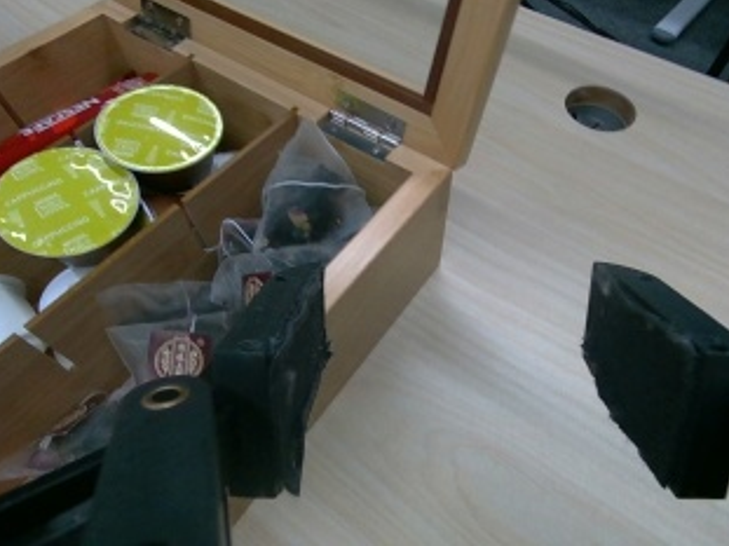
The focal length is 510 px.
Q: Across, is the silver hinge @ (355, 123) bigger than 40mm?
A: nope
